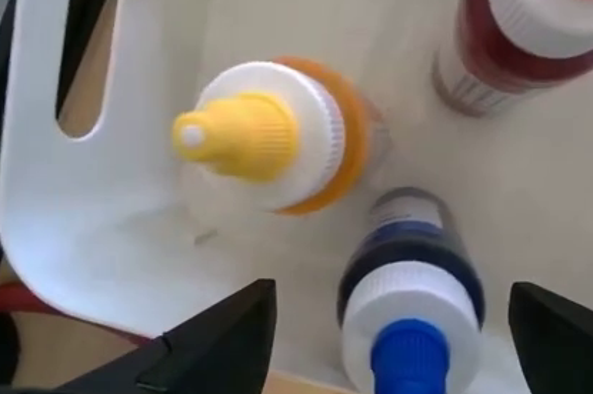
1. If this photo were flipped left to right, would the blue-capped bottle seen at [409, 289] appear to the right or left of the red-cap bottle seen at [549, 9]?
Right.
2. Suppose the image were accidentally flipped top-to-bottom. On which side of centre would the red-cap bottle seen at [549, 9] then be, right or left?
Right.
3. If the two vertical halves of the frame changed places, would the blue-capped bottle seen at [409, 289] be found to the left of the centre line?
Yes.
